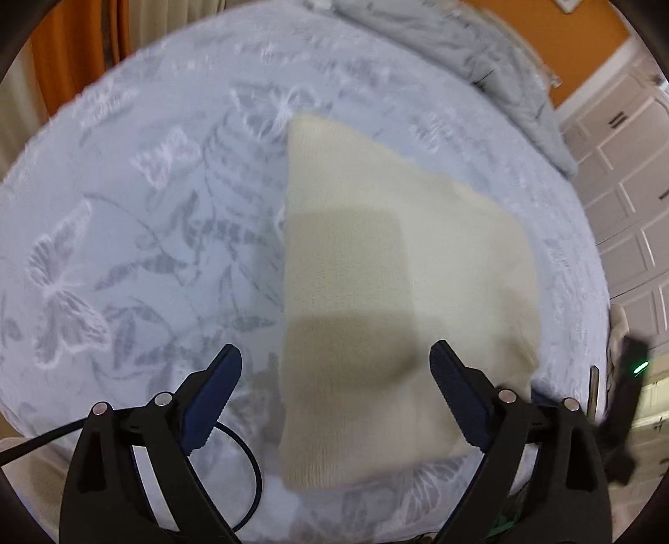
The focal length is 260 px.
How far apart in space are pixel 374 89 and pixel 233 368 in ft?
1.48

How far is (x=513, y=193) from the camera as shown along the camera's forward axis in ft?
1.34

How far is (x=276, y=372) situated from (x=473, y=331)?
142 millimetres

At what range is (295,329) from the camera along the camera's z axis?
13.6 cm

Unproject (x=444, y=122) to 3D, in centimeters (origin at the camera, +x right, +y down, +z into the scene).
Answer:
(21.2, -29.1, 40.5)

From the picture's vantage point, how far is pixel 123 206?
15.5 cm

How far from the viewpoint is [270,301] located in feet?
0.58

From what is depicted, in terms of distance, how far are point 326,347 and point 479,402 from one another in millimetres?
82

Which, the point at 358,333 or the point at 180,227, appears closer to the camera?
the point at 358,333

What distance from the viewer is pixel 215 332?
15.7 centimetres

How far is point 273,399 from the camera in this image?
155 millimetres

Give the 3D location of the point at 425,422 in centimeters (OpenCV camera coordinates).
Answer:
(5.6, 9.1, 13.1)

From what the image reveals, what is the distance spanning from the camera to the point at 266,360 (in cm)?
16.3

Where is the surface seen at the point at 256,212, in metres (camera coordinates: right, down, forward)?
(-0.063, -0.049, 0.197)

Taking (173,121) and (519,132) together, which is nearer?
(173,121)

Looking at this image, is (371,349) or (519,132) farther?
(519,132)

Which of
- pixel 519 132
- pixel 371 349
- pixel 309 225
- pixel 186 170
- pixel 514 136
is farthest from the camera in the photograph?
pixel 519 132

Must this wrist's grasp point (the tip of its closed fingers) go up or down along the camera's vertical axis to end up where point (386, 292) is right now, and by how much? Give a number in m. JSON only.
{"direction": "up", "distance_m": 0.023}

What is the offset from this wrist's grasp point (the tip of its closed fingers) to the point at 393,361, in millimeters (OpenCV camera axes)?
(33, 15, 5)

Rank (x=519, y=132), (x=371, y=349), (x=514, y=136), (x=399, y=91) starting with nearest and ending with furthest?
(x=371, y=349)
(x=399, y=91)
(x=514, y=136)
(x=519, y=132)

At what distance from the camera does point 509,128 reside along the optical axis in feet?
2.17

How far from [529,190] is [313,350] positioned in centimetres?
63.9

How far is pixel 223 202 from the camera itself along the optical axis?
0.19 metres

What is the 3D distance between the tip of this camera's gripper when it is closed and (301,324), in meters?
0.02

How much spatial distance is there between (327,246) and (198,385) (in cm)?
10.4

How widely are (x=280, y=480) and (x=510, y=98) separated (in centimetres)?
125.9

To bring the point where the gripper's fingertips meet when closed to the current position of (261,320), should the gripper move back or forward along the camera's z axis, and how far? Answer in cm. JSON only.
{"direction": "forward", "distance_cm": 4.1}
